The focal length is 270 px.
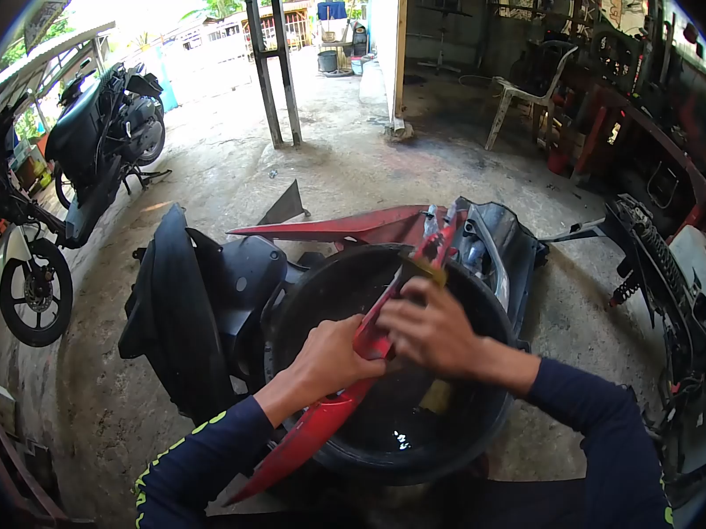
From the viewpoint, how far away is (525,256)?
756mm

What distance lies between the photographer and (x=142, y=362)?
2.114 ft

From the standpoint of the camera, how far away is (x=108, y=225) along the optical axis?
3.748 feet

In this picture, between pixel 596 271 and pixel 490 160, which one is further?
pixel 490 160

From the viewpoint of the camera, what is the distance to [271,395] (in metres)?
0.262

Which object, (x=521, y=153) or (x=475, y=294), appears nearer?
(x=475, y=294)

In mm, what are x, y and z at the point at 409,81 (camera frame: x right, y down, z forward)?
(500, -1641, 1991)

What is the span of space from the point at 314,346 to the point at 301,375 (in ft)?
0.130

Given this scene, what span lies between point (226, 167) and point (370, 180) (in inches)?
32.30

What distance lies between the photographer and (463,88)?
198.9cm

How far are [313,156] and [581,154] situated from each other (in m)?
1.575

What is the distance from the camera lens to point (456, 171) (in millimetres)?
1231

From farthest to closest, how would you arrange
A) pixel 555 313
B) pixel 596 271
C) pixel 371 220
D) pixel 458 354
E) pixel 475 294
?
pixel 596 271 → pixel 555 313 → pixel 371 220 → pixel 475 294 → pixel 458 354

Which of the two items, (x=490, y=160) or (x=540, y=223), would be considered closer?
(x=540, y=223)

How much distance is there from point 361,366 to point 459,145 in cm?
149.6

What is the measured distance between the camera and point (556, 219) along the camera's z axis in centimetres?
102.5

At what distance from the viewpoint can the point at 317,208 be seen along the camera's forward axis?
105.2 centimetres

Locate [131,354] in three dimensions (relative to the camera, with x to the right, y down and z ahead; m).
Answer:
(-0.442, 0.173, 0.382)

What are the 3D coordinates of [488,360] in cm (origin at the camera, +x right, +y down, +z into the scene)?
(16.5, 11.6, 28.7)

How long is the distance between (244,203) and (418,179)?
2.587 feet

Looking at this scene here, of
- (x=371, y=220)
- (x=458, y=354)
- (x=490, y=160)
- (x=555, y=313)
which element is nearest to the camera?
(x=458, y=354)

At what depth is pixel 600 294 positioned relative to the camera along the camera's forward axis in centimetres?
77.2

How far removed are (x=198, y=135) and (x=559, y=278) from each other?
8.232ft
